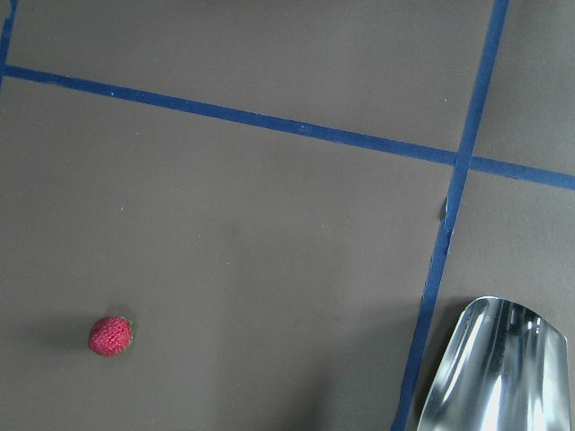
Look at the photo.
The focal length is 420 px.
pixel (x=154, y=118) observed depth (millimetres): 343
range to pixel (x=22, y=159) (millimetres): 361
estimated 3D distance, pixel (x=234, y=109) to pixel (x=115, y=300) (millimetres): 187
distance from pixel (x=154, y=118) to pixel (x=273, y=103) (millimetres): 100
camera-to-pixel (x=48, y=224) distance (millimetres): 358
